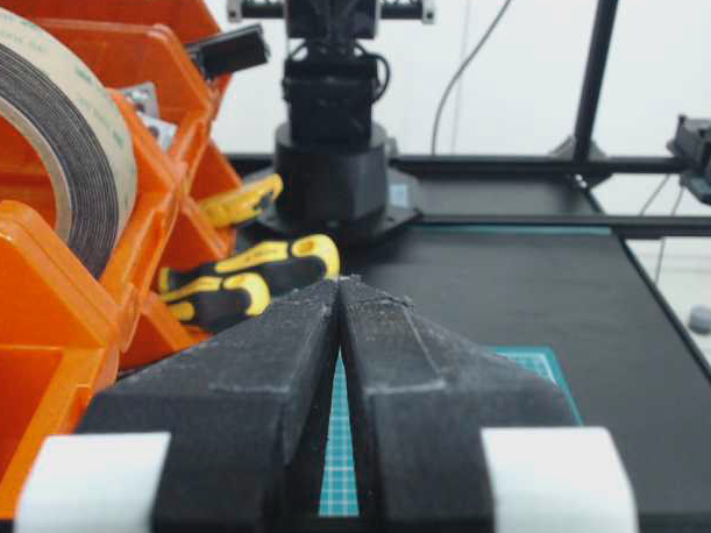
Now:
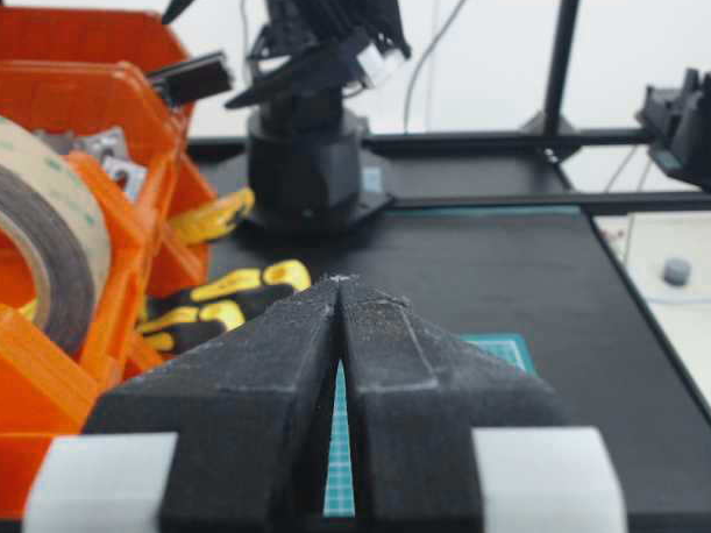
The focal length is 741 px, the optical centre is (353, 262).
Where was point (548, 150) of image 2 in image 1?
[578, 176]
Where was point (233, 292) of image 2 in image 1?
[259, 264]
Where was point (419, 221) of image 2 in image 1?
[446, 237]
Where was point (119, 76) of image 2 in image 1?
[154, 35]
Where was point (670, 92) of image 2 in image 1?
[704, 122]
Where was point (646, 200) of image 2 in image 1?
[680, 224]
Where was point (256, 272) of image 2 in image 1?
[284, 245]
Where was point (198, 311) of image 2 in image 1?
[222, 281]
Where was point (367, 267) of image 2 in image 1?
[392, 278]
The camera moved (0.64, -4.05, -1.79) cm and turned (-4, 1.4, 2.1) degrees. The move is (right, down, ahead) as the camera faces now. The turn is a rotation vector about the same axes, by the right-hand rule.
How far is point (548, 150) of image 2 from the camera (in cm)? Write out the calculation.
In image 1: (578, 176)
Lens distortion: small
With the camera's turn undone = (578, 176) rotated by (4, -1.4, -2.1) degrees = (556, 116)
Shift in y = 116 − 150 = -34 px
Pixels from centre = 116 − 262 = -146 px
Depth = (focal length × move down − pixels from centre × move ahead) ÷ shift = (741 × (-4.05) − (-146) × (-1.79)) ÷ (-34) = (-3001.05 − 261.34) ÷ (-34) = -3262.39 ÷ (-34) = 96.0 cm
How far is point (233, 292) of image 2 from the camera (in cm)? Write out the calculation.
In image 1: (259, 264)
Lens distortion: small
With the camera's turn undone = (259, 264) rotated by (4, -1.4, -2.1) degrees = (240, 216)
Shift in y = 216 − 292 = -76 px
Pixels from centre = 216 − 262 = -46 px
Depth = (focal length × move down − pixels from centre × move ahead) ÷ shift = (741 × (-4.05) − (-46) × (-1.79)) ÷ (-76) = (-3001.05 − 82.34) ÷ (-76) = -3083.39 ÷ (-76) = 40.6 cm
